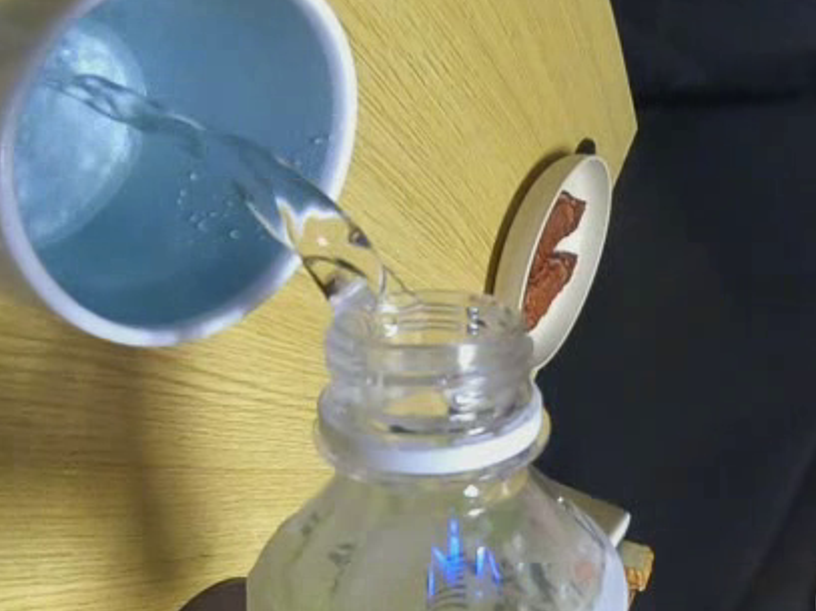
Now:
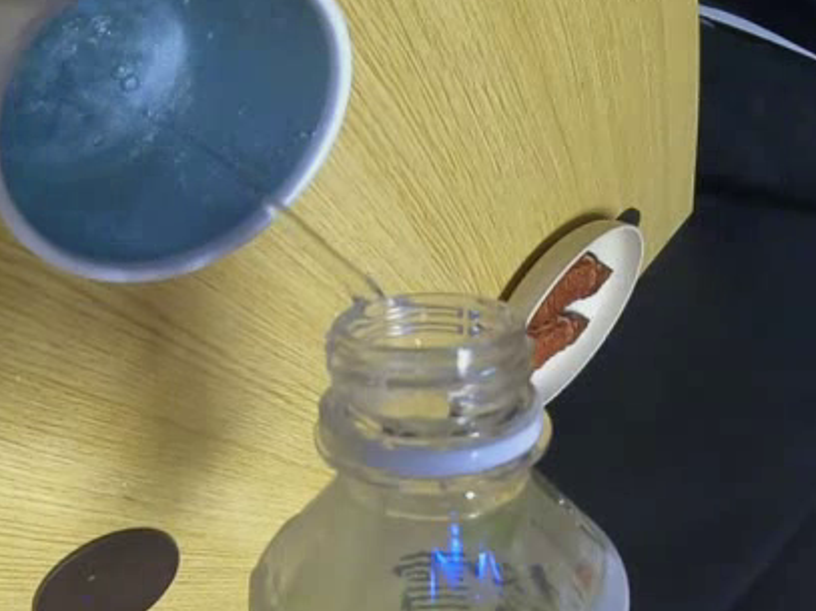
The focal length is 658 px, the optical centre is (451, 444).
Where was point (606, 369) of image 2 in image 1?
[605, 296]
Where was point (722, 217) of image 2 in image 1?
[666, 125]
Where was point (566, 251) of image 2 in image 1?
[540, 196]
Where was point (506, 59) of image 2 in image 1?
[434, 24]
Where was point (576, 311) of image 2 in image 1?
[564, 250]
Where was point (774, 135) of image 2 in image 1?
[691, 39]
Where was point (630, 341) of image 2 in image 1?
[620, 263]
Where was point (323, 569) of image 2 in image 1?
moved
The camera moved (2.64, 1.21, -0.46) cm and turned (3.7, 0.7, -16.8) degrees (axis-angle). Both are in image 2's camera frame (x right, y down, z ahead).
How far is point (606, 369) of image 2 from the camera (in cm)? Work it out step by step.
In image 1: (605, 296)
Lens distortion: too large to triangulate
Estimated depth ≈ 74.4 cm
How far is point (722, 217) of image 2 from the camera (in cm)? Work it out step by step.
In image 1: (666, 125)
Lens distortion: too large to triangulate
Estimated depth ≈ 76.3 cm
